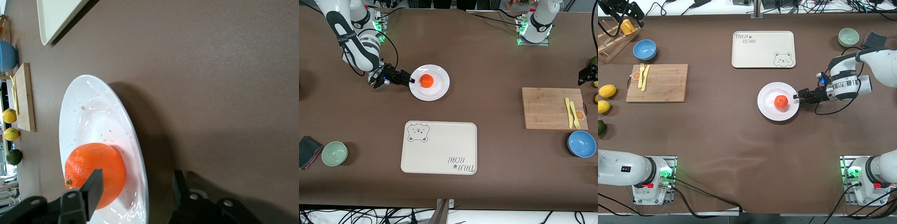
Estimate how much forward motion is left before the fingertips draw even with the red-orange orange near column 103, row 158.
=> Looks like 0.035 m.
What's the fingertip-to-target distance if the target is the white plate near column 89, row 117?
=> Approximately 0.135 m.
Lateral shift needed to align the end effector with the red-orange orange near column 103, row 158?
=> That's 0.040 m to the left.
